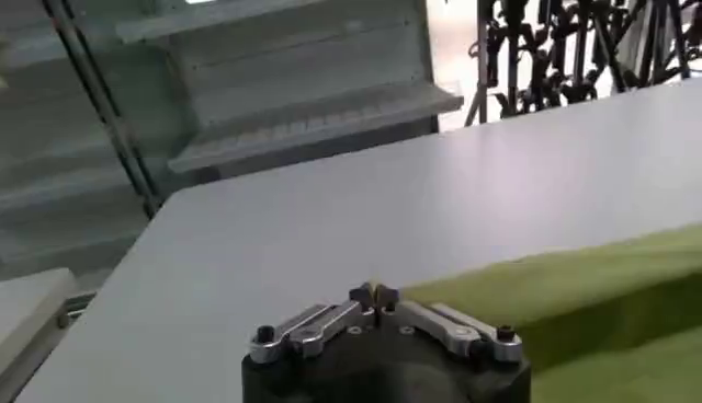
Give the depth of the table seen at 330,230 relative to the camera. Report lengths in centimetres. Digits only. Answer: 43.9
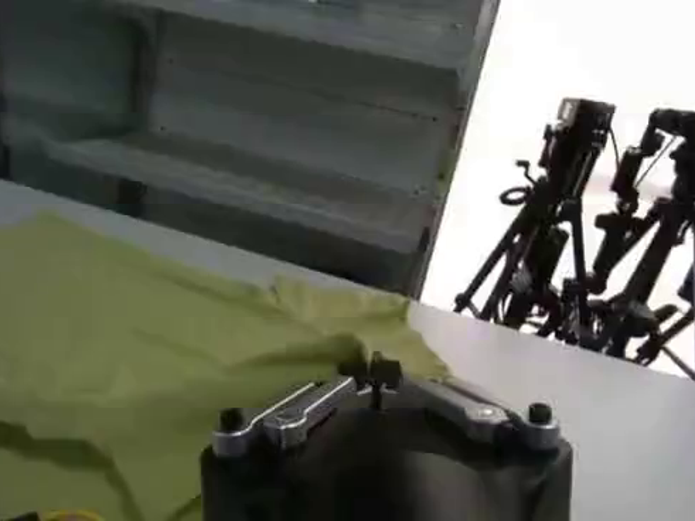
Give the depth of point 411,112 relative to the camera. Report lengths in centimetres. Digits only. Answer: 122.2
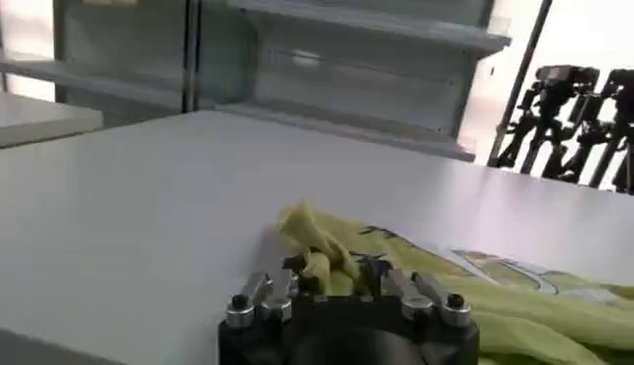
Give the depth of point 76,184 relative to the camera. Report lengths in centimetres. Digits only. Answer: 28.3
